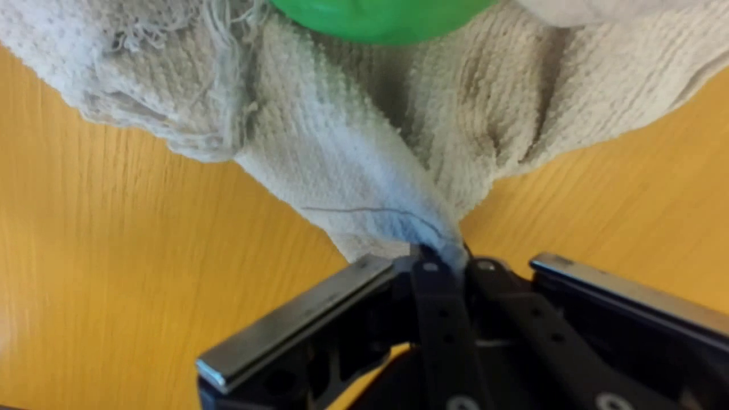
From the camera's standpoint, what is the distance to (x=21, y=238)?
0.725 feet

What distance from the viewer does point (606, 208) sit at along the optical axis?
8.41 inches

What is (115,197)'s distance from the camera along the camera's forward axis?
0.21m

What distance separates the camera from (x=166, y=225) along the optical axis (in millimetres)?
217

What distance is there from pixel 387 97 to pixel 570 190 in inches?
4.40

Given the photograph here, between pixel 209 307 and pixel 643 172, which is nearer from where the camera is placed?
pixel 643 172

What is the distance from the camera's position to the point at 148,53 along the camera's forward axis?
0.14 m

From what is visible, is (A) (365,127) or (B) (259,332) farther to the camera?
(A) (365,127)

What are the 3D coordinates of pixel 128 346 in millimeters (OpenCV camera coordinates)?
(-150, 89, 265)

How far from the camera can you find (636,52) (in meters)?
0.15

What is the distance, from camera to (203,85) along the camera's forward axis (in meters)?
0.14

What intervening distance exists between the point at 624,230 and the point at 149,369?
30.1 centimetres

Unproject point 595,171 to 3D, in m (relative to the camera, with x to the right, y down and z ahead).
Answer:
(0.111, -0.017, 0.202)

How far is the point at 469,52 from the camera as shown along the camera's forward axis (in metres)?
0.15

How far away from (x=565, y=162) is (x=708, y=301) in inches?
5.59

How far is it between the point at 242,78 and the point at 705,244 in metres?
0.25

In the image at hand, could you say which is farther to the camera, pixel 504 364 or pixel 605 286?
pixel 605 286

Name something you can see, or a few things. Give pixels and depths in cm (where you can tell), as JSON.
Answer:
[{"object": "apple", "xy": [387, 20]}, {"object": "towel", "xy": [353, 124], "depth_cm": 14.5}]
